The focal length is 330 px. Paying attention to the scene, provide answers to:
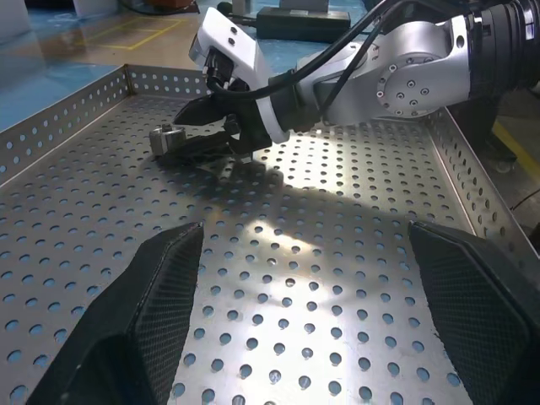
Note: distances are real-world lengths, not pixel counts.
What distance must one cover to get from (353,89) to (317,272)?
14.1cm

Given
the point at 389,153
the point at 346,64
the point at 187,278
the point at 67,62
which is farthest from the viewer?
the point at 67,62

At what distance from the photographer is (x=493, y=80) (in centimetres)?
22.8

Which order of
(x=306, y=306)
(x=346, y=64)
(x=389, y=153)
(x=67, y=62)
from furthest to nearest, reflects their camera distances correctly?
(x=67, y=62), (x=389, y=153), (x=346, y=64), (x=306, y=306)

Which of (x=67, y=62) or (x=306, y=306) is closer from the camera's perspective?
(x=306, y=306)

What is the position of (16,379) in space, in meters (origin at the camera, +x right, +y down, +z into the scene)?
(-0.126, 0.087, 0.161)

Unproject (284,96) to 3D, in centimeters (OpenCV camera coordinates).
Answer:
(1.1, -8.8, 26.7)

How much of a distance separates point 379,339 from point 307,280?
0.055 m

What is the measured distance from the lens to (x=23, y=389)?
0.158 m

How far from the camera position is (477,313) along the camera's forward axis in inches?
2.74

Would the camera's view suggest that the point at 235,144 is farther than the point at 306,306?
Yes

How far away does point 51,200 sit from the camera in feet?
0.884

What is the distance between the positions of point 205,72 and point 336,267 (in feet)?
0.564

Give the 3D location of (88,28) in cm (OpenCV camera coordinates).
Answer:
(-42.5, -41.0, 75.2)

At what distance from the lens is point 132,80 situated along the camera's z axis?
44.2cm

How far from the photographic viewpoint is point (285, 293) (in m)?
0.205

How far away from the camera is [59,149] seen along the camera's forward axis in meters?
0.333

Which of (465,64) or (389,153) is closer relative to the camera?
(465,64)

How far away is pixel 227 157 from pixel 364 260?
6.72 inches

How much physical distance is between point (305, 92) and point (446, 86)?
0.103 m

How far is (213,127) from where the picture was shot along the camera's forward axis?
1.238 ft

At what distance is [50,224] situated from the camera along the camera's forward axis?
24.7 centimetres

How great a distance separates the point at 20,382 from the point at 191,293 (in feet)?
0.453
